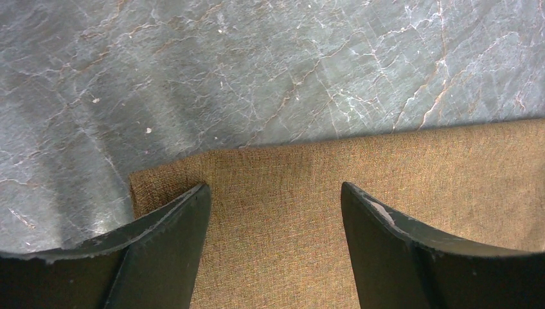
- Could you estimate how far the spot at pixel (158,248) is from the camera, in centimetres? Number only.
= 8.6
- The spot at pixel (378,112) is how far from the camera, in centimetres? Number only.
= 19.5
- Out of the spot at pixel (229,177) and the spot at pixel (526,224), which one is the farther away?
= spot at pixel (526,224)
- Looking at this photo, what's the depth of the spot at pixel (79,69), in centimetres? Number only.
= 12.3
